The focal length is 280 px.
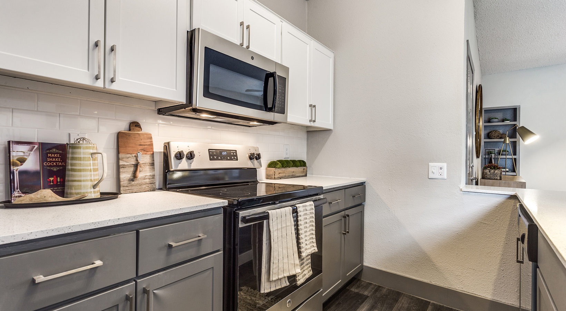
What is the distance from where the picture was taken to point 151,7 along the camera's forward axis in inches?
53.6

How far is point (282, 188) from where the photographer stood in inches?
70.7

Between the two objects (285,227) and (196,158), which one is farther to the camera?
(196,158)

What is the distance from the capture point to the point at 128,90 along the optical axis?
4.22ft

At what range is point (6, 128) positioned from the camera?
118 cm

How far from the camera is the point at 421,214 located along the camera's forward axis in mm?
2316

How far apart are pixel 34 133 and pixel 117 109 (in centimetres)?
37

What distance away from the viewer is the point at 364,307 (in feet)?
6.84

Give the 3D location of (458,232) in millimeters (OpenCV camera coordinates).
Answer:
(1346, 593, 2156)

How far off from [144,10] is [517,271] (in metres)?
2.77

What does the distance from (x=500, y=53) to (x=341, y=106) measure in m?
3.28

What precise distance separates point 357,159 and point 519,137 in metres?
4.09

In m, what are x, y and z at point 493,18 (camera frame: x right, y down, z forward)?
(2.42, -1.57, 3.22)

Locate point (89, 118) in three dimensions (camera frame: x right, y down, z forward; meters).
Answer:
(-0.98, -0.19, 1.42)

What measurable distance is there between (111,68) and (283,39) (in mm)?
1332

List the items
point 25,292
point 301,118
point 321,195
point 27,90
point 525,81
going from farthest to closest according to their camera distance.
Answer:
point 525,81 > point 301,118 > point 321,195 > point 27,90 > point 25,292

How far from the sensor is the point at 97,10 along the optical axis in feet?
3.84

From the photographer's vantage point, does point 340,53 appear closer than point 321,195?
No

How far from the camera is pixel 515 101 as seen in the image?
4953 millimetres

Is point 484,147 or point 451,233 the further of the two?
point 484,147

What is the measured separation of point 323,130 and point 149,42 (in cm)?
190

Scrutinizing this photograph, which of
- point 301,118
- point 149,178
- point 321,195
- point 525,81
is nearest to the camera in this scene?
point 149,178

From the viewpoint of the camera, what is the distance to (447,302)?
2168 millimetres
